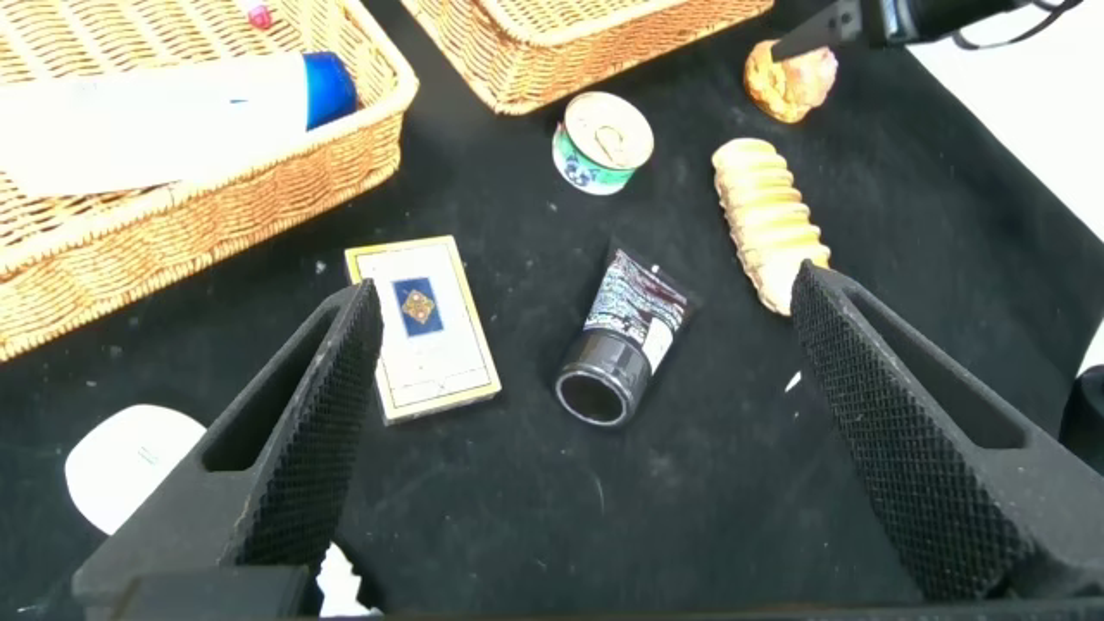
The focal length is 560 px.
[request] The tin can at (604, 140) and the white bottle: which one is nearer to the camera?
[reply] The white bottle.
